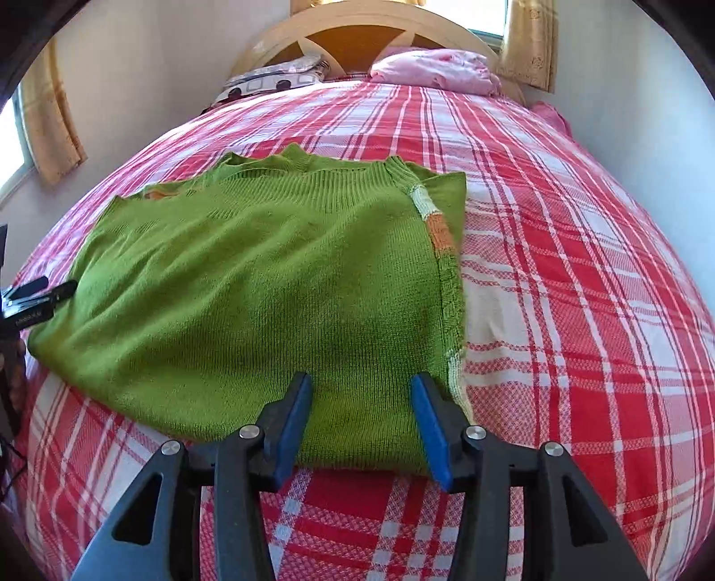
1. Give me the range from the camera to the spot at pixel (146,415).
102 millimetres
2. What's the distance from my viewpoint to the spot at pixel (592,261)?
178 millimetres
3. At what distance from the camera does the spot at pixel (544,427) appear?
99 millimetres
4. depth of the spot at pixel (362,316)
124 millimetres
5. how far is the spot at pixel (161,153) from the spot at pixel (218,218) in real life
624 millimetres
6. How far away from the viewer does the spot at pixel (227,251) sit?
155 millimetres
